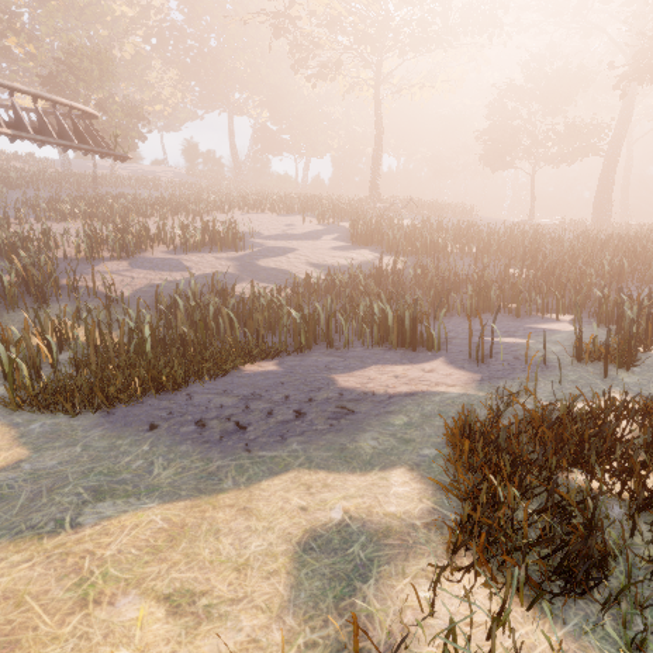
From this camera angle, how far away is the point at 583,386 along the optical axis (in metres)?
7.09

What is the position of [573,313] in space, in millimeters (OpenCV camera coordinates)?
(7943, -422, 13732)

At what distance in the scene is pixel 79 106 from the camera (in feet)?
66.1

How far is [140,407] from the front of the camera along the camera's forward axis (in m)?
7.35

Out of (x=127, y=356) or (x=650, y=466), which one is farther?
(x=127, y=356)

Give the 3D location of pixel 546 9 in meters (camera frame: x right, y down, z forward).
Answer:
(17.48, -25.04, 34.27)

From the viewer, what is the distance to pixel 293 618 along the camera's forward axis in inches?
121

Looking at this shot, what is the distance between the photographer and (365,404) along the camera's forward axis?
22.5 feet

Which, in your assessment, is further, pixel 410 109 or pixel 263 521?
pixel 410 109

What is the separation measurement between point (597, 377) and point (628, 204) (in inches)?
2176

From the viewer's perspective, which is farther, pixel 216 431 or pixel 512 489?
pixel 216 431

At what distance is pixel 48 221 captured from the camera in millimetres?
28726

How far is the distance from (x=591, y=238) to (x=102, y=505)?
90.8 feet

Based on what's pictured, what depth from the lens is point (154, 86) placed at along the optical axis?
57.9 metres

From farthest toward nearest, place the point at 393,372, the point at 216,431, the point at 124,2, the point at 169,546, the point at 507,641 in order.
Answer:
the point at 124,2 → the point at 393,372 → the point at 216,431 → the point at 169,546 → the point at 507,641

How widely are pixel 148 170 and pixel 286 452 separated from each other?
76.5 metres

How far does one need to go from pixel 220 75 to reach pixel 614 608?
68.3m

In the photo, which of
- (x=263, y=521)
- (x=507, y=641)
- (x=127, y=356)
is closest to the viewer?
(x=507, y=641)

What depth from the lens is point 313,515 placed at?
4177 millimetres

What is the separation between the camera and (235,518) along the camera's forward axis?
13.8 ft

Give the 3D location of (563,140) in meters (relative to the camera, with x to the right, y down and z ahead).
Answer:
(18.48, -14.46, 33.47)

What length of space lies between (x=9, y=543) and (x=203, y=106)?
8236 centimetres

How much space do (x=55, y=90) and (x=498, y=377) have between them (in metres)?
45.9
